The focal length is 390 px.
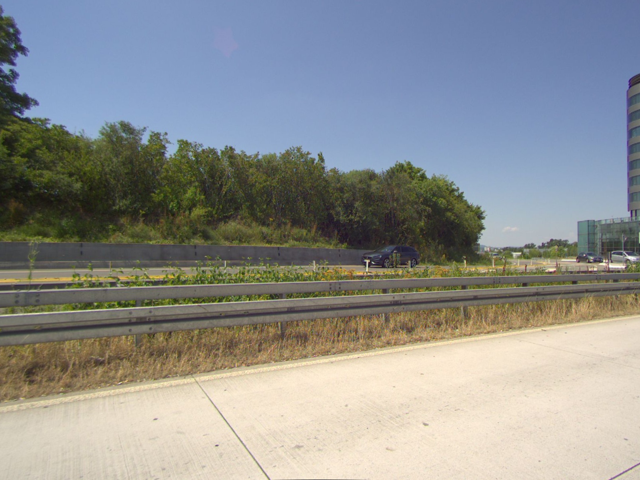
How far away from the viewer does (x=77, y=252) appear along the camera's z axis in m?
17.5

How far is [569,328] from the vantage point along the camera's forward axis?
23.9ft

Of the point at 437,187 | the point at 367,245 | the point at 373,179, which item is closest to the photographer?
the point at 367,245

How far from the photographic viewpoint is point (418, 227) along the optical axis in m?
44.1

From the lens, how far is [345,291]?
7484 mm

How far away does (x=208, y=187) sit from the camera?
88.6ft

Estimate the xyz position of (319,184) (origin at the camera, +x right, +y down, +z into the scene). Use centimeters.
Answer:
(0, -381, 2811)

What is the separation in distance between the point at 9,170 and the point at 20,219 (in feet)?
7.70

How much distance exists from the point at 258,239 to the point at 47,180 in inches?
426

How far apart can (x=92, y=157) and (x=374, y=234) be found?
70.7 feet

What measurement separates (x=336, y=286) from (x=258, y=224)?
18.3m

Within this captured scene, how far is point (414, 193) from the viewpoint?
38.9m

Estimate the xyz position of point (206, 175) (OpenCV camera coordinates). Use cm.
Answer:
(-694, -375, 2407)

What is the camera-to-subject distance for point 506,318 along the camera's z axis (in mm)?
7748

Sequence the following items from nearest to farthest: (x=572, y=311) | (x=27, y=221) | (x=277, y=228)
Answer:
(x=572, y=311) → (x=27, y=221) → (x=277, y=228)

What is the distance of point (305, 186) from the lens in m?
29.5

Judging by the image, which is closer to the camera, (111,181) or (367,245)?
(111,181)

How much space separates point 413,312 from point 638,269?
8.31 metres

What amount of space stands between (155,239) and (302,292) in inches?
598

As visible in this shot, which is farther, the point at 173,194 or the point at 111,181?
the point at 173,194

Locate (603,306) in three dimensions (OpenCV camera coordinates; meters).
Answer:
(6.98, 1.58, 9.67)

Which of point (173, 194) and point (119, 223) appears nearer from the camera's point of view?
point (119, 223)

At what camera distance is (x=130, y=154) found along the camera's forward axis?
73.4 ft
